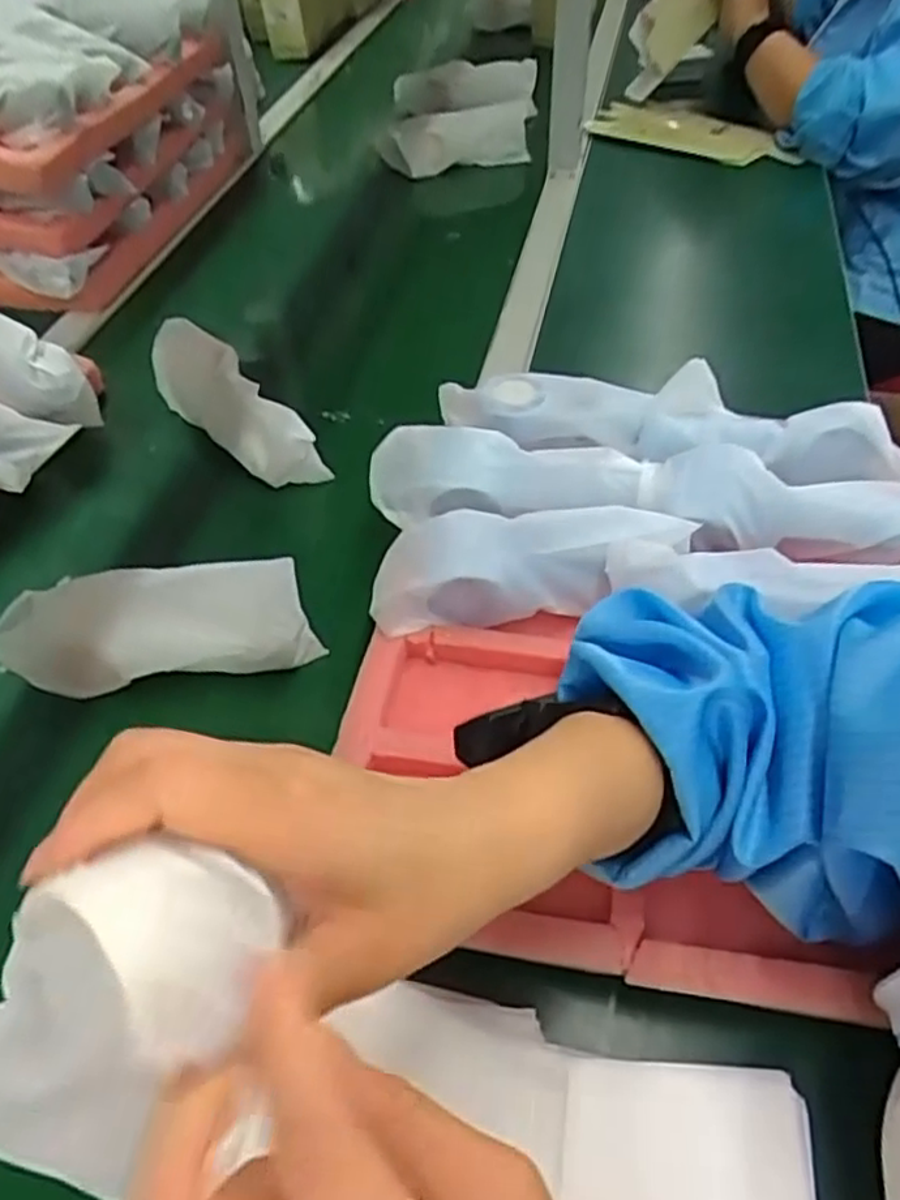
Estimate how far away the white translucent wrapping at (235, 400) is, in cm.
66.7
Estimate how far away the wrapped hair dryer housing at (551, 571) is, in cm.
51.6
